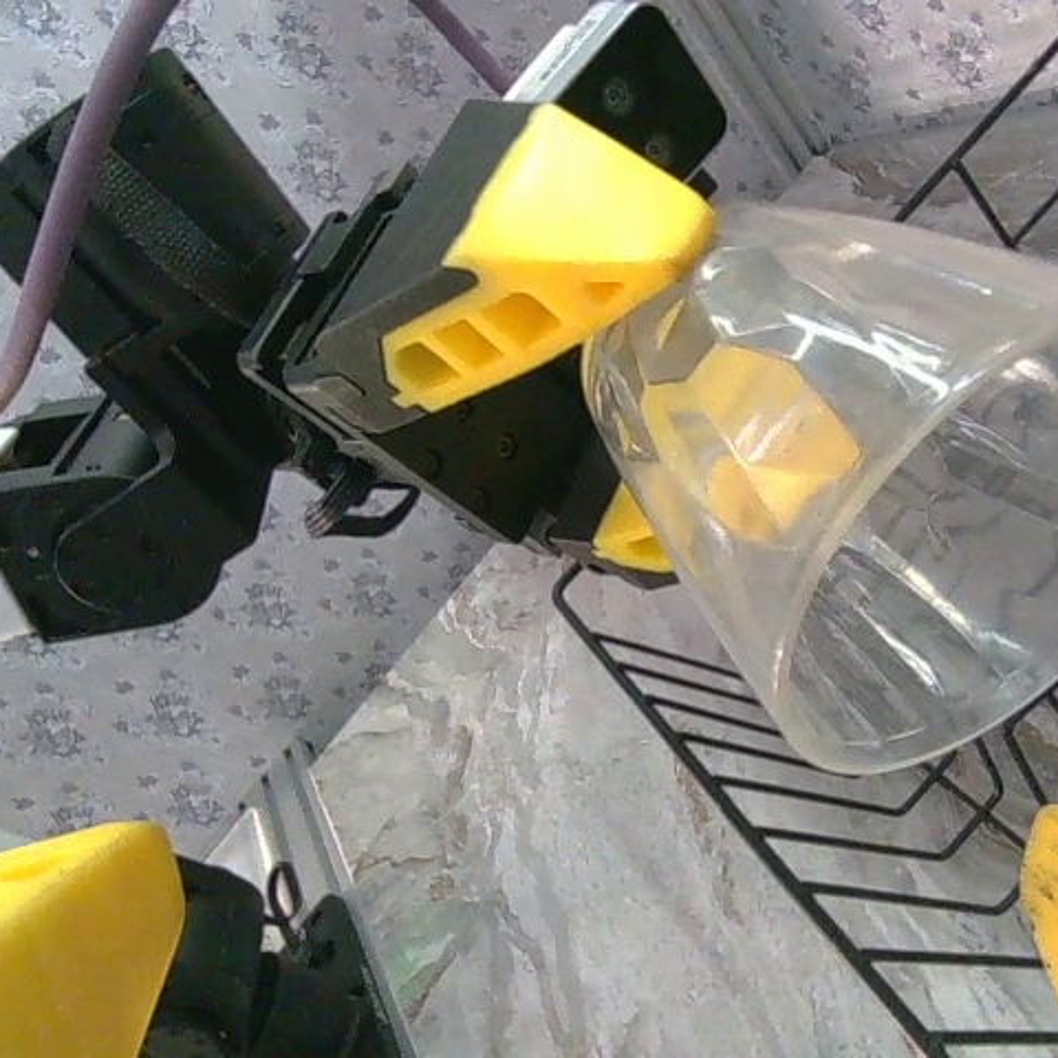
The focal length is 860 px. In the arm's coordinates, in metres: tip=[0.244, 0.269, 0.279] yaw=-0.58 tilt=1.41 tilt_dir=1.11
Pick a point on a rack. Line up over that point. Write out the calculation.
Rack: pixel (920, 909)
Where the gripper would land: below the image
Offset right in the image ~ -0.044 m
Offset up in the image ~ 0.120 m
Image right, in the arm's axes = (cos(yaw), sin(yaw)) = (cos(-0.58), sin(-0.58)) = (0.836, -0.548)
Image up, in the arm's axes = (-sin(yaw), cos(yaw)) = (0.548, 0.836)
Move = offset right * image right + offset up * image up = -0.044 * (0.836, -0.548) + 0.120 * (0.548, 0.836) = (0.029, 0.124) m
New position = tip + move = (0.244, 0.269) + (0.029, 0.124) = (0.273, 0.393) m
Distance to move = sqrt(0.029**2 + 0.124**2) = 0.127 m
Lined up already (within 0.02 m)? 0.127 >= 0.02, so no
